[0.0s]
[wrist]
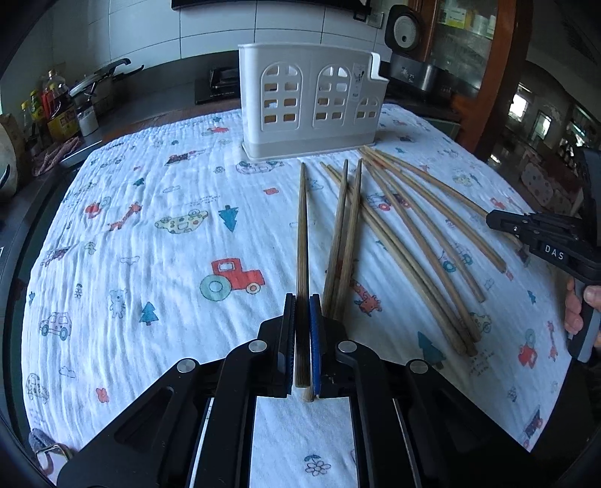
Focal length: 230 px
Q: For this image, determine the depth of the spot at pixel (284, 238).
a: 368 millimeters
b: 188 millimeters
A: b
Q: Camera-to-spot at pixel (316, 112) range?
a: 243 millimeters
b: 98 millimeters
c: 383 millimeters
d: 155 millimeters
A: a
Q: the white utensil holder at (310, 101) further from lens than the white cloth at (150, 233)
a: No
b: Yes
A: b
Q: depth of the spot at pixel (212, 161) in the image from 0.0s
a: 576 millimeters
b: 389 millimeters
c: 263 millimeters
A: c
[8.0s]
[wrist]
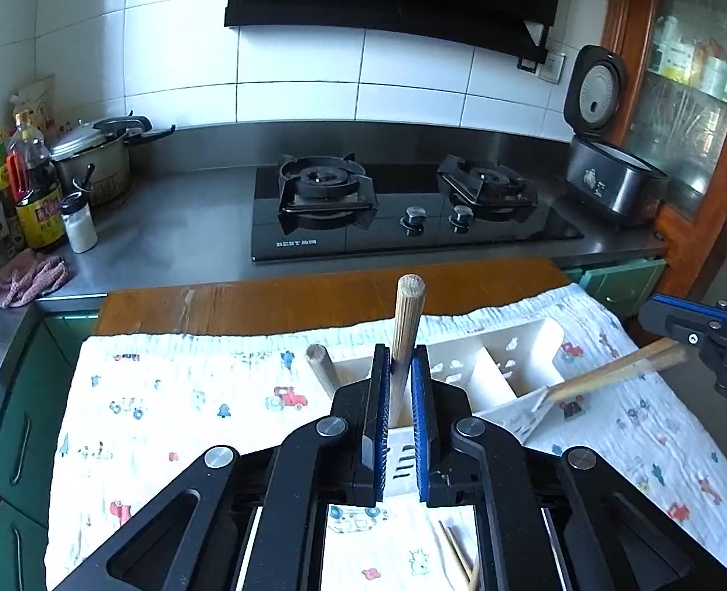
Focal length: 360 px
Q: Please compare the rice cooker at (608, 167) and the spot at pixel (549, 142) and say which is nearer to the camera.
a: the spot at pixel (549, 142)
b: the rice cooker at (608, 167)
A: b
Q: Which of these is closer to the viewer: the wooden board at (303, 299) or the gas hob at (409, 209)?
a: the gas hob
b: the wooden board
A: b
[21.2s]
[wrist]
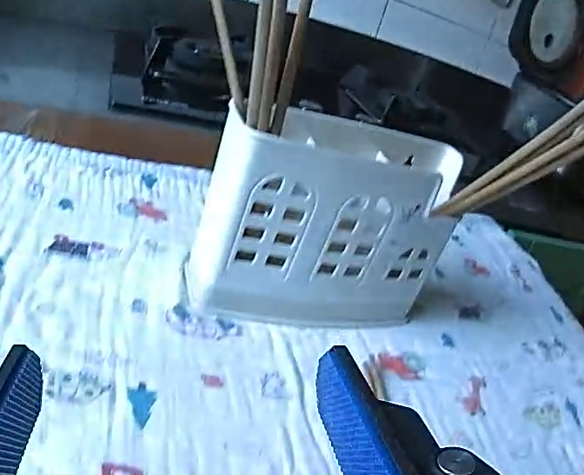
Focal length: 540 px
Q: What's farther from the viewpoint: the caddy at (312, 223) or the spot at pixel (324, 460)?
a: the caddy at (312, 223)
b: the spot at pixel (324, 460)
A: a
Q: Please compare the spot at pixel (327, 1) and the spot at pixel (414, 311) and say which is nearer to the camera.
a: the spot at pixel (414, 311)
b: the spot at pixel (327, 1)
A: a
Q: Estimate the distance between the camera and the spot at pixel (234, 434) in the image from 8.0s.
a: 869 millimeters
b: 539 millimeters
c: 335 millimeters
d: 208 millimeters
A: c
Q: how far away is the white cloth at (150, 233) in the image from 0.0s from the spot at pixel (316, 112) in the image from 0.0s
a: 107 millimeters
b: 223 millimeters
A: b
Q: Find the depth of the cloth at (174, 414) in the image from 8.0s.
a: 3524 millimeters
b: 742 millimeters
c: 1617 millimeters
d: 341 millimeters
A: d
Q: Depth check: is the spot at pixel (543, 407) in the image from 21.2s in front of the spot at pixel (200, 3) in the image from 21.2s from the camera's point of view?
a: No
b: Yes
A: b
